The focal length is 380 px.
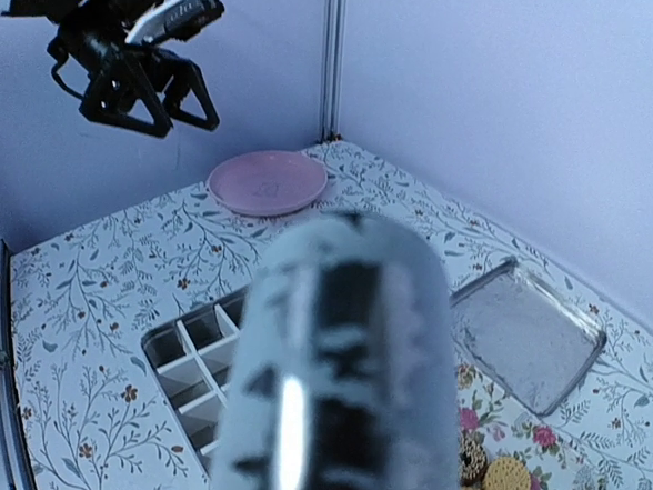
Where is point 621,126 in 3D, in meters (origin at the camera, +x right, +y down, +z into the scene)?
(0.390, -0.160, 0.379)

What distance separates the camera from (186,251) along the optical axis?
0.50m

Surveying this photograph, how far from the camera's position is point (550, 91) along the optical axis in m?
0.45

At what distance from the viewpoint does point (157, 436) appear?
297 millimetres

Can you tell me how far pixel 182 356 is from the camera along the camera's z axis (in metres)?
0.35

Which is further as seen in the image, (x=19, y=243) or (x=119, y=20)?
(x=19, y=243)

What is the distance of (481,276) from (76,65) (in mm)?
690

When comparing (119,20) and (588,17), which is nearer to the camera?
(119,20)

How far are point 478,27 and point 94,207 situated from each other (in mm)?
720

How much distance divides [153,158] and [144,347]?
0.43 metres

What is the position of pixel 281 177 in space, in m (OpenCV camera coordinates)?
(-0.079, -0.119, 0.658)

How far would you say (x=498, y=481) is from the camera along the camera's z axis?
258mm

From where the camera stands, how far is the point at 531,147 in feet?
1.66

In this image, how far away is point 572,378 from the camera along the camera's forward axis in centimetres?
35.0

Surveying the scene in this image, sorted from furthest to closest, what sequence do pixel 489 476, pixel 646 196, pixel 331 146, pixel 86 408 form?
1. pixel 331 146
2. pixel 646 196
3. pixel 86 408
4. pixel 489 476

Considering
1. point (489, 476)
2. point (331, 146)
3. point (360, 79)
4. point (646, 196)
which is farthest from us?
point (331, 146)

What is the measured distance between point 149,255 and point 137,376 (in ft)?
0.66

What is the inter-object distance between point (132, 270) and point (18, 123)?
0.32 meters

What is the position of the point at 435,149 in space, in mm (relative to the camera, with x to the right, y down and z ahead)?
(198, -174, 652)

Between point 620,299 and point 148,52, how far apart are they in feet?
2.28

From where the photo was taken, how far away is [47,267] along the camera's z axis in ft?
1.51

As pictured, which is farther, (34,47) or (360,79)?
(360,79)

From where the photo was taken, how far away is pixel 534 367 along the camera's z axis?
0.37 m
